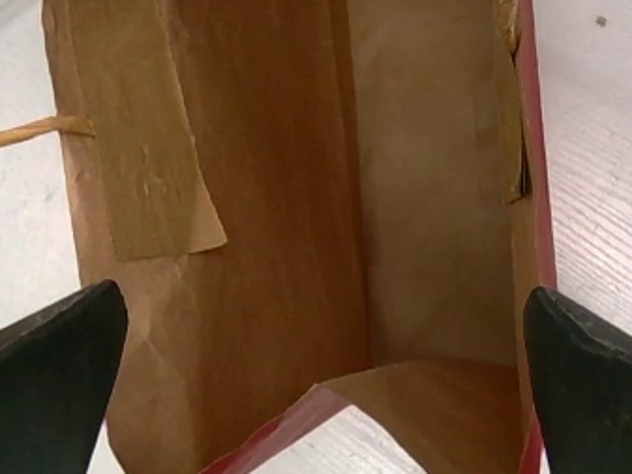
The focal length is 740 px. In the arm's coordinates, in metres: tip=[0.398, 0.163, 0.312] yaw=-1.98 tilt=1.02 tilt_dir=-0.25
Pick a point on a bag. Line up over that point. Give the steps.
Bag: pixel (291, 59)
Where the gripper would land: (463, 301)
Gap right in the picture ≈ -0.073 m
Gap up in the picture ≈ 0.118 m
Picture right, in the arm's axes = (cos(yaw), sin(yaw)) = (cos(-1.98), sin(-1.98)) = (-0.398, -0.917)
Picture up, in the arm's axes = (-sin(yaw), cos(yaw)) = (0.917, -0.398)
Move = gap right * picture right + gap up * picture up = -0.073 * (-0.398, -0.917) + 0.118 * (0.917, -0.398) = (0.137, 0.020) m
Target = tip + move = (0.398, 0.163) + (0.137, 0.020) = (0.535, 0.183) m
Length of the move = sqrt(0.137^2 + 0.020^2) = 0.138 m
Lined up already (within 0.02 m)? 0.138 >= 0.02, so no
